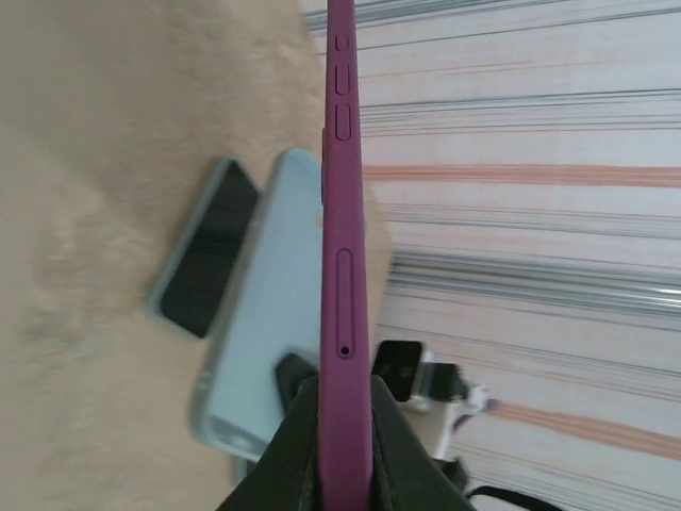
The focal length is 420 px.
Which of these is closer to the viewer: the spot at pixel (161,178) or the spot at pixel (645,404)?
The spot at pixel (161,178)

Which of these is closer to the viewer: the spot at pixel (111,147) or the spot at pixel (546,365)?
The spot at pixel (111,147)

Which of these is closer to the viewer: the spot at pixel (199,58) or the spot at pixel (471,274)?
The spot at pixel (199,58)

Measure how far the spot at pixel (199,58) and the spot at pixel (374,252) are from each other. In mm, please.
497 millimeters

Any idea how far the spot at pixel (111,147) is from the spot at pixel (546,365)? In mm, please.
764 millimeters

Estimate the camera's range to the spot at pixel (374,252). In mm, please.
762 millimeters

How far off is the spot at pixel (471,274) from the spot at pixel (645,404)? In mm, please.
355 millimeters

